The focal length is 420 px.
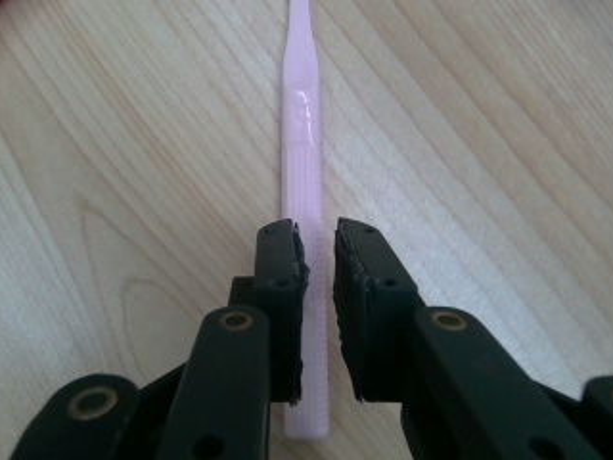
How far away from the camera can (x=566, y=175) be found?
0.134 meters

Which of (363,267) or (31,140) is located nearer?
(363,267)

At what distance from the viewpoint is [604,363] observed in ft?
0.421

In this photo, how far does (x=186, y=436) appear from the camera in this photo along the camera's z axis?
0.047 m

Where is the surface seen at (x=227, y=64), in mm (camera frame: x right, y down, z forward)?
(-26, -55, 135)

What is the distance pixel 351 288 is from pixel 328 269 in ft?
0.086

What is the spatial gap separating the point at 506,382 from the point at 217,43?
0.127 m

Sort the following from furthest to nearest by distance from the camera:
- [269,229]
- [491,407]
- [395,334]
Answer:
[269,229]
[395,334]
[491,407]

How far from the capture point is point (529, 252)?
13.1 cm

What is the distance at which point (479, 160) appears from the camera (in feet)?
0.440

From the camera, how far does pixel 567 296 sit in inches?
5.13

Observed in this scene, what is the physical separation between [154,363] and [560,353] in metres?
0.122

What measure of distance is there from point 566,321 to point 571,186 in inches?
1.62

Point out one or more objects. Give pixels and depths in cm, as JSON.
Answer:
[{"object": "pink toothbrush", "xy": [301, 152], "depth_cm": 13.2}, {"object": "worktop", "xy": [544, 144], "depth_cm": 13.5}]

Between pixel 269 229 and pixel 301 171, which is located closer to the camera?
pixel 269 229

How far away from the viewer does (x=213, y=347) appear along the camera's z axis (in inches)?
2.47

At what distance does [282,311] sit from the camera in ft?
0.247

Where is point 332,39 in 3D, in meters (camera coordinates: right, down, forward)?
(0.008, -0.063, 0.137)
